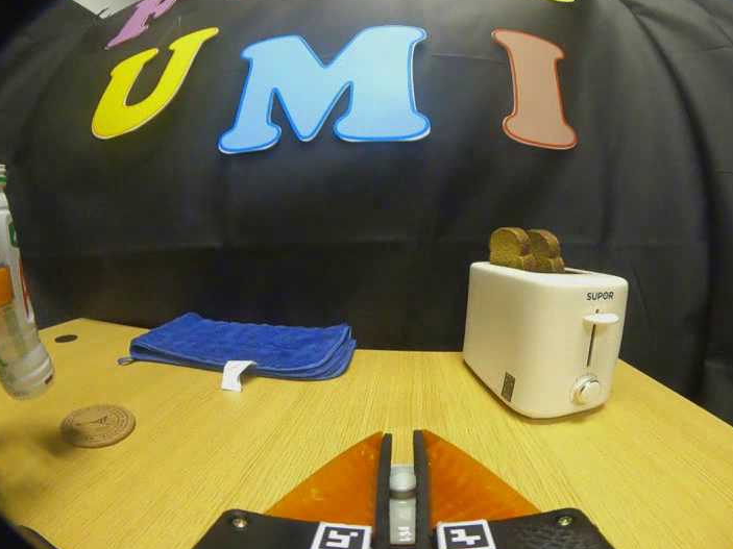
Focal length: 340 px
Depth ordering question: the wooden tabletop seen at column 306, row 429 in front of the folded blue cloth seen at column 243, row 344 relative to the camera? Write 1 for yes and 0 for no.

1

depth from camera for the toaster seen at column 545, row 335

about 0.263 meters

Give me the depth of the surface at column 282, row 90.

about 0.500 meters

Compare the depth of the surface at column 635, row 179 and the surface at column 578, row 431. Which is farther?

the surface at column 635, row 179

